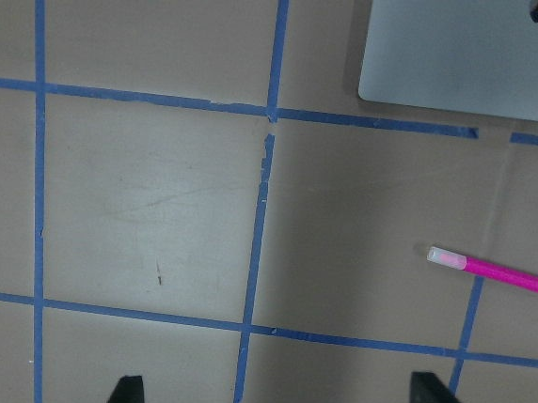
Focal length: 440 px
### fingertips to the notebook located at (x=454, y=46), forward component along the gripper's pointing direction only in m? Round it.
0.27 m.

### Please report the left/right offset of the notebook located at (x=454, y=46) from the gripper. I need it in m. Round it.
0.19 m right.

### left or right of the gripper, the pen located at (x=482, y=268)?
Right.

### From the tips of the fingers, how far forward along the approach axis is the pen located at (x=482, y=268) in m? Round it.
0.29 m.

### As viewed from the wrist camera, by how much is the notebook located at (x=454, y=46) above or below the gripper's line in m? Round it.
0.20 m up.

